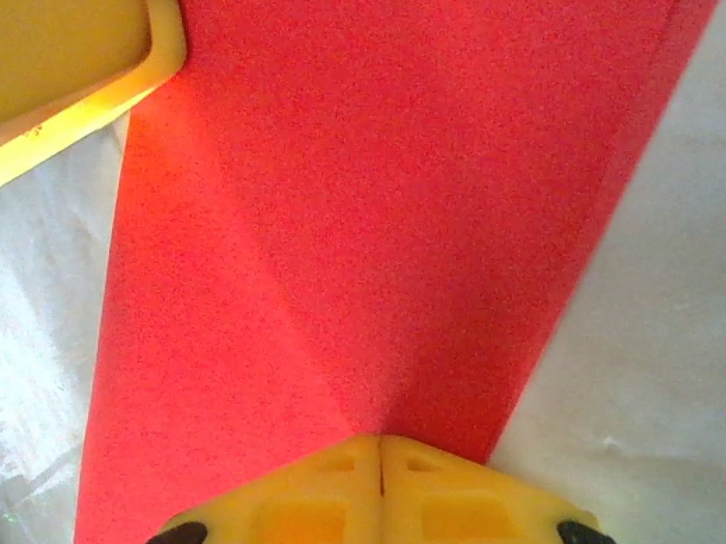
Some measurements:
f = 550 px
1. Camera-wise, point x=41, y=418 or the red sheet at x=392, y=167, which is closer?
The red sheet at x=392, y=167
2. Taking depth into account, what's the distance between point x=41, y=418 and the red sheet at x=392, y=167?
0.212 meters
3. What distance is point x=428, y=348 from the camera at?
0.081 meters
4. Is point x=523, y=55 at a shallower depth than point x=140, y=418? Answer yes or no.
Yes
